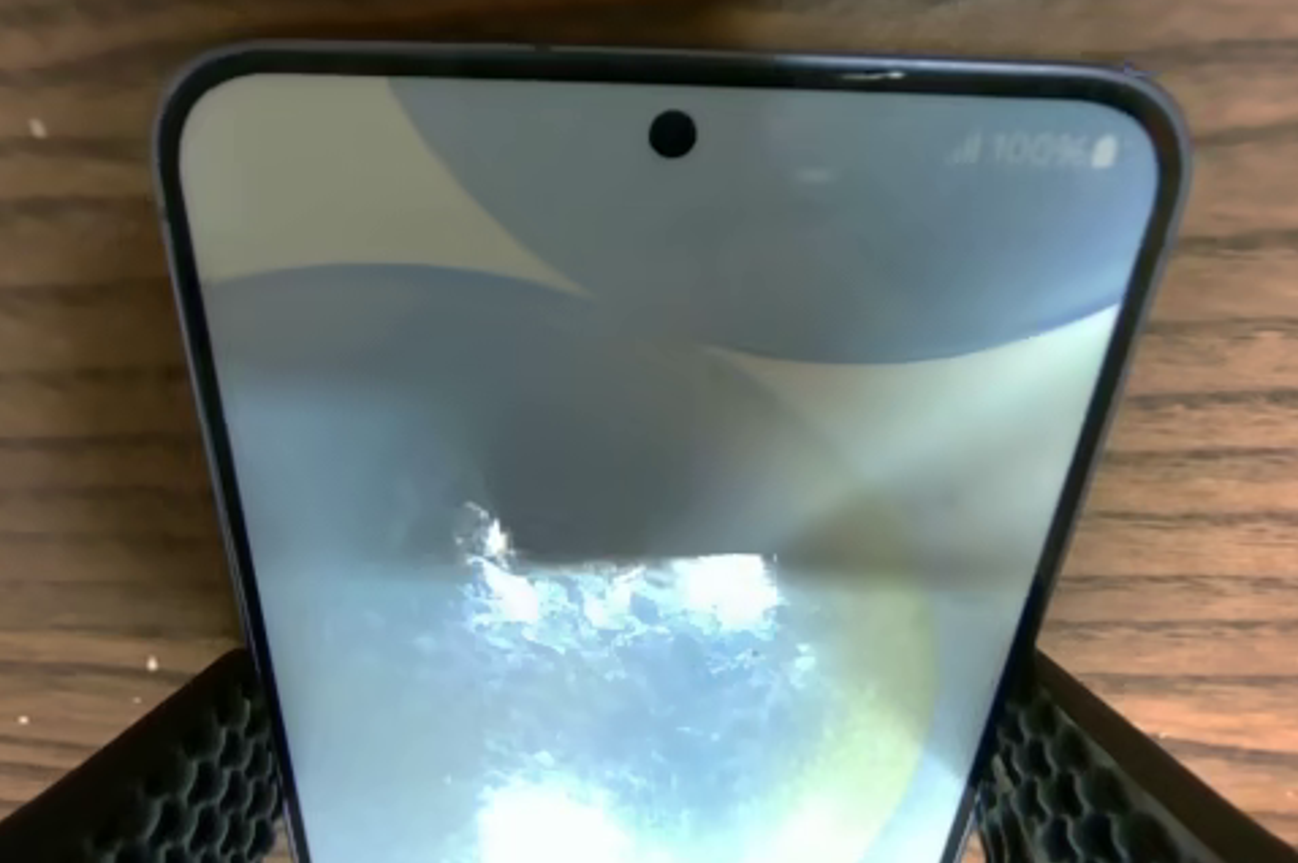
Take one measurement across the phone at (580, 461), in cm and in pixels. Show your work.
Actual span ≈ 7.4 cm
Opposite edges: (210, 461), (1090, 461)
Span in the image = 1090 - 210 = 880 px
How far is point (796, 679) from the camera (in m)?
0.08
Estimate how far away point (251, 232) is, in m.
0.07
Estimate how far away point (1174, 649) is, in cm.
9.5
